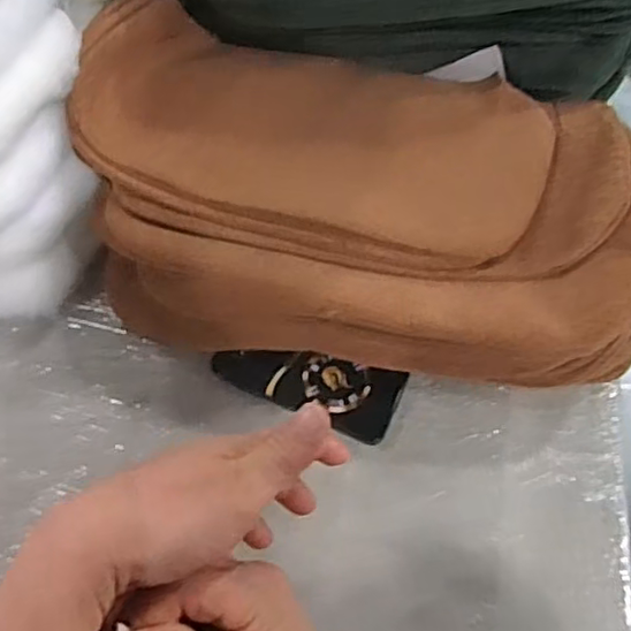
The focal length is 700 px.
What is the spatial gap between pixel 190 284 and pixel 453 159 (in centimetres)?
25.5

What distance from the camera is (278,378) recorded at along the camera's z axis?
0.63 metres

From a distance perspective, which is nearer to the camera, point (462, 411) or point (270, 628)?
point (270, 628)

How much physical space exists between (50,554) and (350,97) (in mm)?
498

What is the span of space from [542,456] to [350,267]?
23.0 cm

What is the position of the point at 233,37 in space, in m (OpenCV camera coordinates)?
(-0.086, -0.292, 0.708)

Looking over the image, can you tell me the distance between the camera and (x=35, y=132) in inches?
22.96

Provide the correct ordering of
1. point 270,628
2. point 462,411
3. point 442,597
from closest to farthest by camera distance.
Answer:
point 270,628, point 442,597, point 462,411

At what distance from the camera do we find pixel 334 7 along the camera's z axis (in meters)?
0.63

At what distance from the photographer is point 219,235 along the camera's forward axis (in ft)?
1.88

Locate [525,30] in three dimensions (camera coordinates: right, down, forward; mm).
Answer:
(200, -271, 641)

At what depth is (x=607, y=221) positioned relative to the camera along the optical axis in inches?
21.97

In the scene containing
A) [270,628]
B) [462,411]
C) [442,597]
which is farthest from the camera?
[462,411]

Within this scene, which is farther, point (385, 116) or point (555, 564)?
point (385, 116)

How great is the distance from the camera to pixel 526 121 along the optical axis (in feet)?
2.02

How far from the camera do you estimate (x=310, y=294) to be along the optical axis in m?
0.55

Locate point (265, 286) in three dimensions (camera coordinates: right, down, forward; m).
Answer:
(-0.040, -0.025, 0.560)

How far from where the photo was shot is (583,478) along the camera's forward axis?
23.58 inches

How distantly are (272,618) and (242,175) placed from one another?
0.39 metres

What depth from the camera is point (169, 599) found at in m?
0.35

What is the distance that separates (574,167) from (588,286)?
116 millimetres

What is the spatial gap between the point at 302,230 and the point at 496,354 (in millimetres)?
184

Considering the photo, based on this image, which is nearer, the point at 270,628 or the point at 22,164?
the point at 270,628
